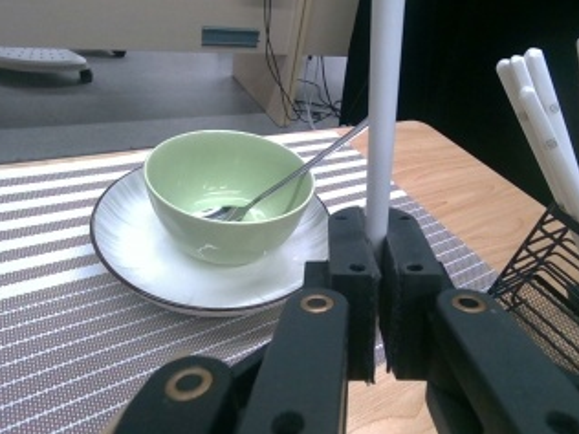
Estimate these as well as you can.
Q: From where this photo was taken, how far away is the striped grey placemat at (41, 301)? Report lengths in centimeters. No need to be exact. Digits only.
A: 27
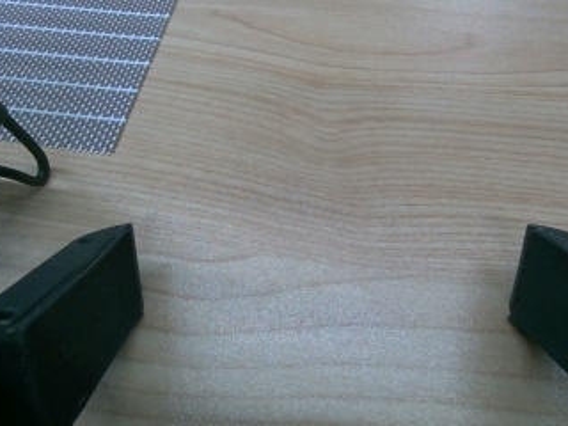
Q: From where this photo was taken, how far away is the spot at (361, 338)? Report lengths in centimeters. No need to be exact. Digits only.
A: 9
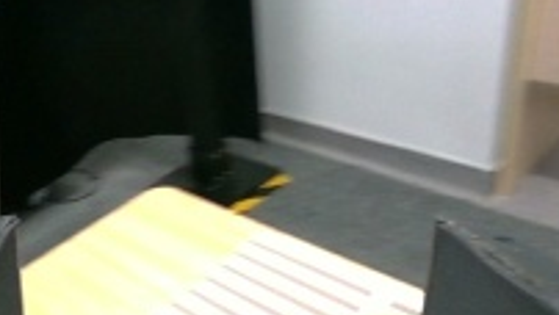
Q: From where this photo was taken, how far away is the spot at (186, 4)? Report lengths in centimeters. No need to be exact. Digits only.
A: 152
